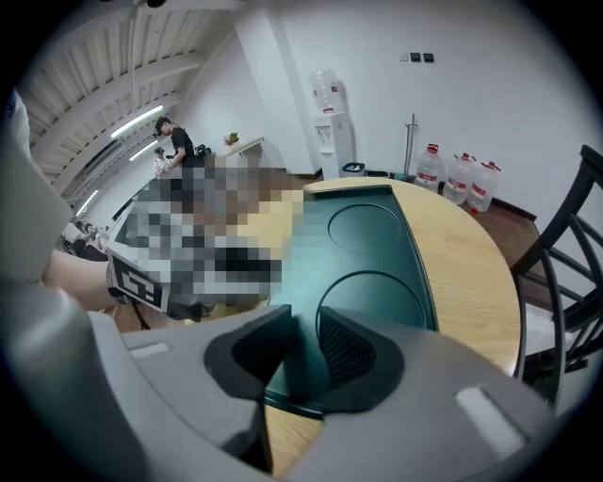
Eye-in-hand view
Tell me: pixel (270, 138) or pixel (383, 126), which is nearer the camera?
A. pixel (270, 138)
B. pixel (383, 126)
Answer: B
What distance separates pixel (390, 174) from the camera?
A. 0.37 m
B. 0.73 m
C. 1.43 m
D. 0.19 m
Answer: C
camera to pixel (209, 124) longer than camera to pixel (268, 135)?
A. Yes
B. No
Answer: A
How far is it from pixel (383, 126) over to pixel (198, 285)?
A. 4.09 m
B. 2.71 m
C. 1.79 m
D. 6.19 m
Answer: C
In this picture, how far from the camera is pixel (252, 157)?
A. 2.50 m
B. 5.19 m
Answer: A
